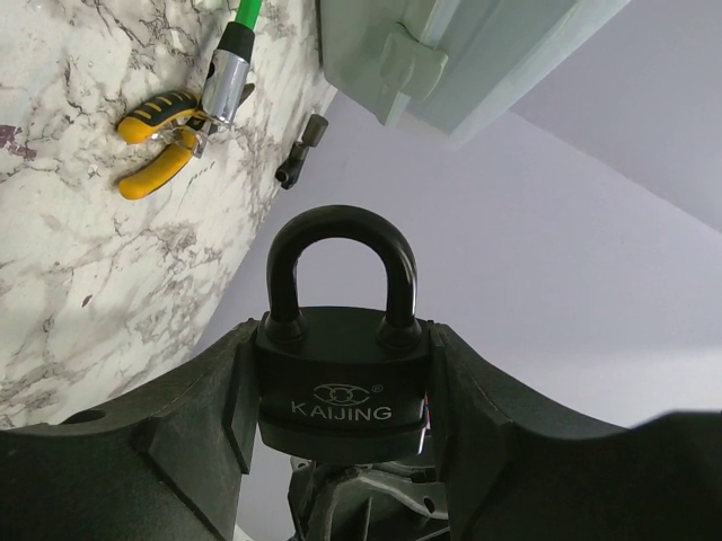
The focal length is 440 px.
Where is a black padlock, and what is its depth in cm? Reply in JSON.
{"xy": [342, 371], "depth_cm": 12.2}
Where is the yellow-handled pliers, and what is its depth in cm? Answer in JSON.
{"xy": [161, 113], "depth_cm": 23.6}
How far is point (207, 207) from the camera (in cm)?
43.0
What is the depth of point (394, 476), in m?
0.216
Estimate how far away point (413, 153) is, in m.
0.815
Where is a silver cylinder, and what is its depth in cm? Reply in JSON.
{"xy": [229, 68], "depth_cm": 25.8}
